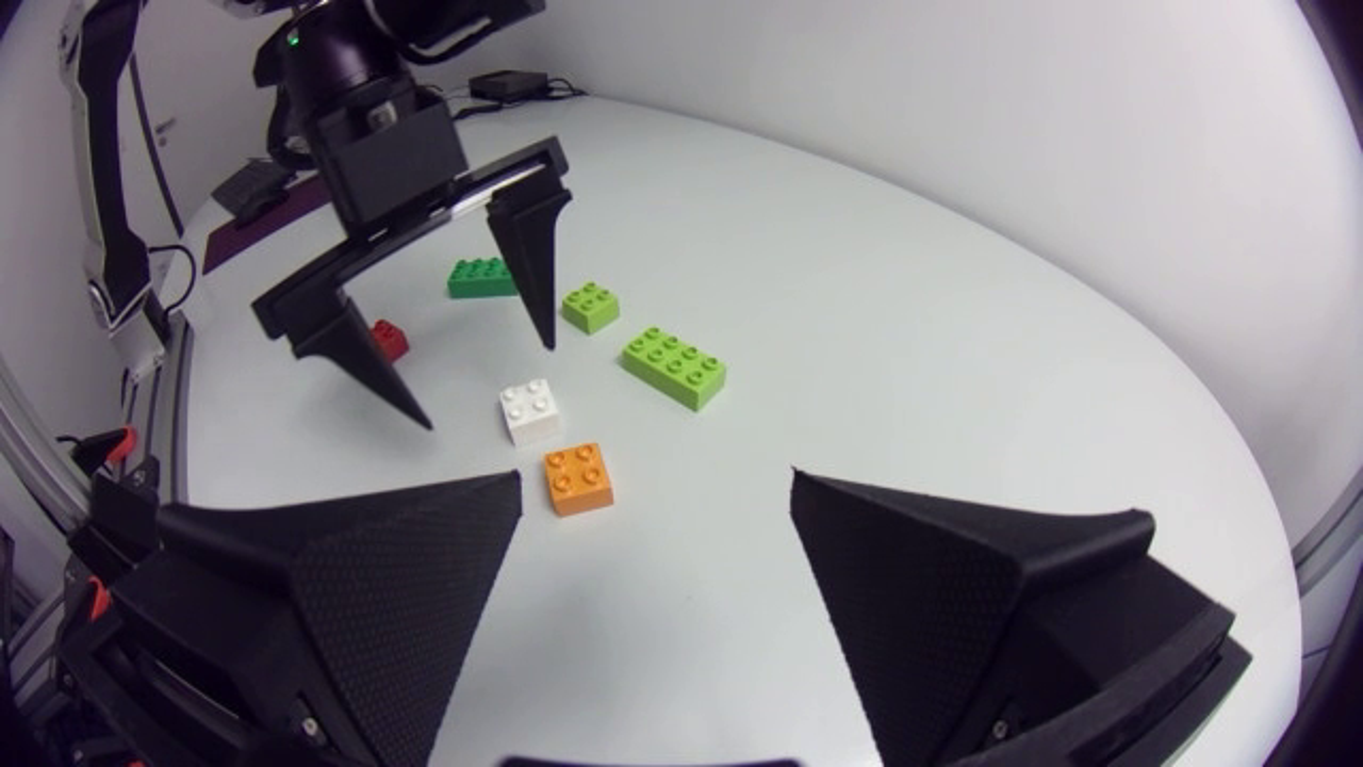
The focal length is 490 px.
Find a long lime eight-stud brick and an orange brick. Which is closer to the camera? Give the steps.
Long lime eight-stud brick: pixel (661, 358), depth ≈ 31.2 cm
Orange brick: pixel (576, 469), depth ≈ 25.1 cm
Depths: 25.1 < 31.2
Closer to the camera: orange brick
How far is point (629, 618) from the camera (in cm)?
20.9
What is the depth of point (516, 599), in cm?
21.4
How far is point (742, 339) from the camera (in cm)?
35.7
